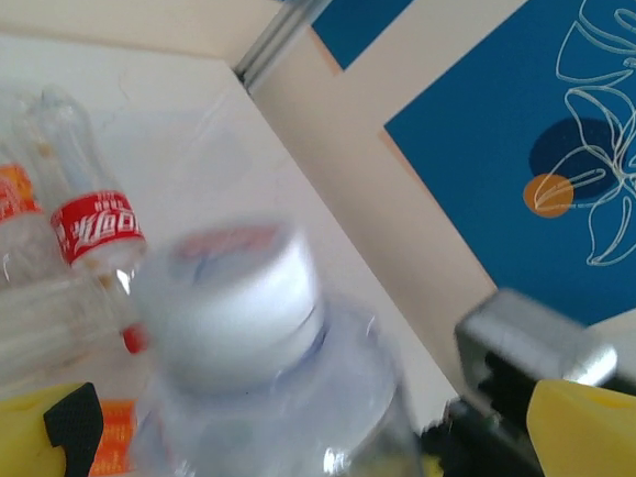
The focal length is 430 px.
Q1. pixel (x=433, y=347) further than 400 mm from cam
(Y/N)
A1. Y

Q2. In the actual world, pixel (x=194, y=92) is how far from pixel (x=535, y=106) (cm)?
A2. 46.7

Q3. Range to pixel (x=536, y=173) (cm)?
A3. 60.3

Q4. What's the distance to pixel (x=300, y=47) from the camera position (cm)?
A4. 72.9

